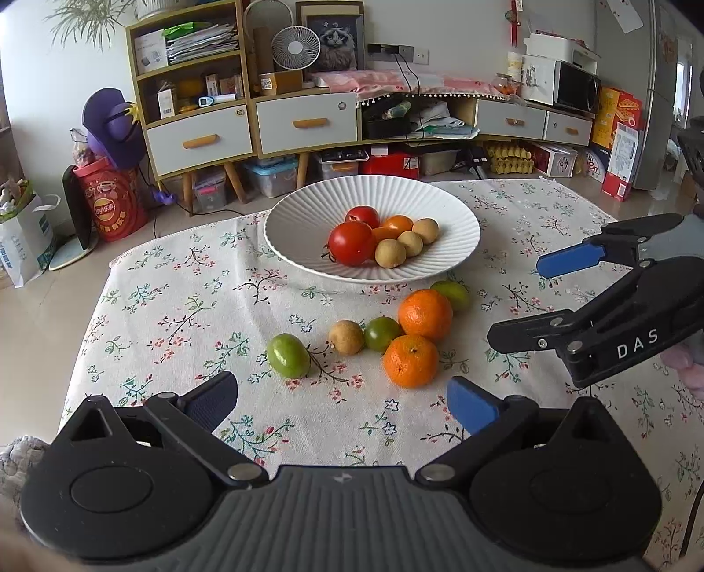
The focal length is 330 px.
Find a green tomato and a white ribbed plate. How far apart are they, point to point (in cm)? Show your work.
Green tomato: at (287, 354), depth ≈ 21.6 cm
White ribbed plate: at (299, 225), depth ≈ 32.7 cm
Offset across the image ≈ 11.3 cm
Depth offset = 32.7 - 21.6 = 11.1 cm
Total distance = √(offset across the image² + depth offset²) = √(11.3² + 11.1²) = 15.8 cm
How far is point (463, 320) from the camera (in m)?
0.254
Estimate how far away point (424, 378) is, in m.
0.200
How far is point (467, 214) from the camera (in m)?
0.308
